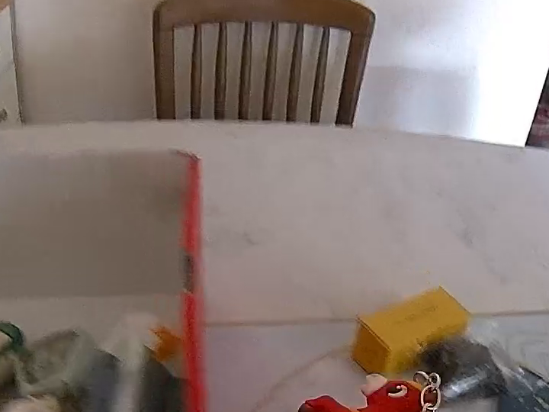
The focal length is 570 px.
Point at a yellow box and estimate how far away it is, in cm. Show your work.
Pixel: (393, 334)
Edges: (352, 356), (466, 311)
Size in the image = sqrt((466 - 352)^2 + (356 - 311)^2) = 123 px
True size ≈ 8.1 cm
Distance from the camera = focal length * true size / size in the image = 570 * 8.1 / 123 = 37.5 cm
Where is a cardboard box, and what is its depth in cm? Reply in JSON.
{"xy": [37, 242], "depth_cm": 33.3}
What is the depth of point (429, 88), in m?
1.36
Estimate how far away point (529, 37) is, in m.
1.31
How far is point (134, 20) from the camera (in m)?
1.06
